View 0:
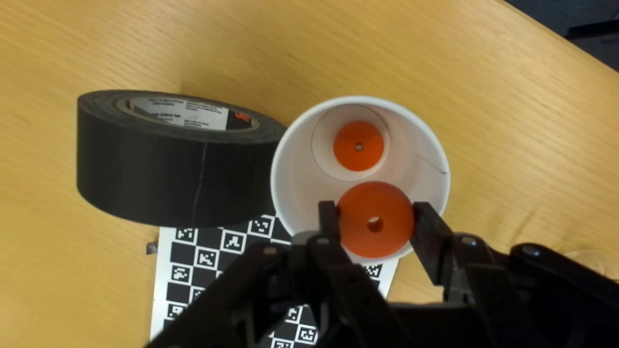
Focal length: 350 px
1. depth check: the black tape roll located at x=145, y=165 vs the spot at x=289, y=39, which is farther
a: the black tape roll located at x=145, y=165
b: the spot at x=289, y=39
b
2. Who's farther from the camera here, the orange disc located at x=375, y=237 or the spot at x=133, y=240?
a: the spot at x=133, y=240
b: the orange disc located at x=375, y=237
a
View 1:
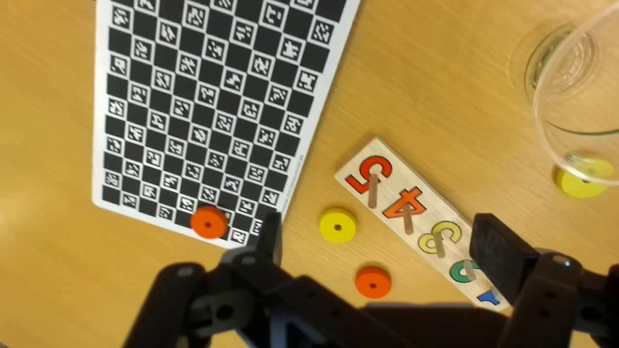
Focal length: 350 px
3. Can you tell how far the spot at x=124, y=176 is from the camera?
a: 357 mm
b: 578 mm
a
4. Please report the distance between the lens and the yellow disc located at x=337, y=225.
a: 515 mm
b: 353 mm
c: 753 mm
b
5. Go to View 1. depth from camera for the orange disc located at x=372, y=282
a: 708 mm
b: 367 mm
b
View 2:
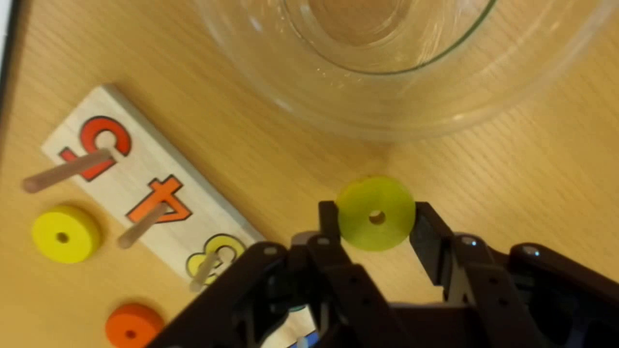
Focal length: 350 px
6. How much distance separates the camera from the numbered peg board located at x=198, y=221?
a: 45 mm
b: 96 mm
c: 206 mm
c
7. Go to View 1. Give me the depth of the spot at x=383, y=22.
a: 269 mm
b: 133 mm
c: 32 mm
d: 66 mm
a
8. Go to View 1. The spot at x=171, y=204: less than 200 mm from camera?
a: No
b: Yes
a
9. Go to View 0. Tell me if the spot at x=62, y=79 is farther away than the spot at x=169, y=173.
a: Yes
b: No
a
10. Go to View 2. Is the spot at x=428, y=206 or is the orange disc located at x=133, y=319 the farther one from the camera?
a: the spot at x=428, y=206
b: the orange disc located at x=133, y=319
b
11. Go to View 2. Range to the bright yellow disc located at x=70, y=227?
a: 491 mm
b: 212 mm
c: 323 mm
b
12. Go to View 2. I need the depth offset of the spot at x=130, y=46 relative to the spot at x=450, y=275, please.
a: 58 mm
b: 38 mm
a
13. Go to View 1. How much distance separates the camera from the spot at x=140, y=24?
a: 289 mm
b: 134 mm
a
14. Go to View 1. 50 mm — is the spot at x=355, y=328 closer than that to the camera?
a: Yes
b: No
b
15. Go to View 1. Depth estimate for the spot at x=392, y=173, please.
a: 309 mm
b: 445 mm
a
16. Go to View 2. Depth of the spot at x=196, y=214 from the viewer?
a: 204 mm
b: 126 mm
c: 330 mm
a
